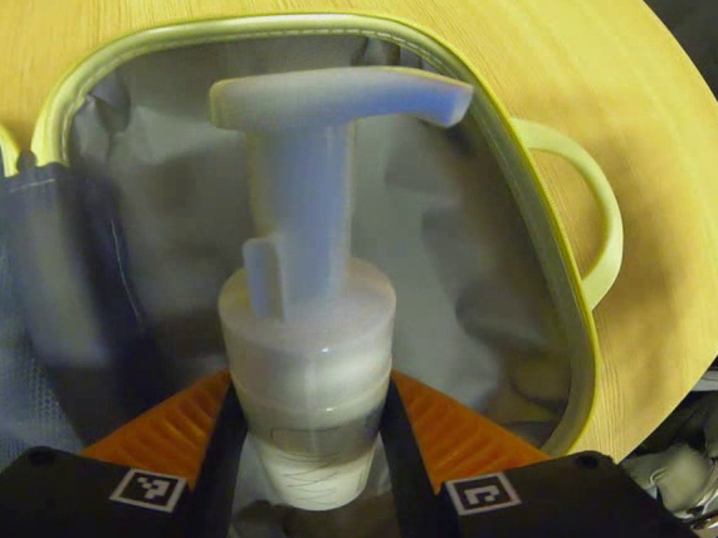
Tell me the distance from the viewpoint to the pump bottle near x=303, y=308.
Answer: 9.5cm
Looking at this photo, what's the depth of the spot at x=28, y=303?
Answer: 13.4cm
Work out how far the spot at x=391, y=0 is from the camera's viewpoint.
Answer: 27.9cm
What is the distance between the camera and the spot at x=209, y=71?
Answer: 18.0cm
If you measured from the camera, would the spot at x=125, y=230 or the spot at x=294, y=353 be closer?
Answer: The spot at x=294, y=353
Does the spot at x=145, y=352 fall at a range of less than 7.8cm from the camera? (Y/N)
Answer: N
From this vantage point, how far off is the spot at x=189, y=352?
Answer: 18.0cm
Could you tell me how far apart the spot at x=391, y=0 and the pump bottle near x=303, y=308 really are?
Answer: 33.5cm
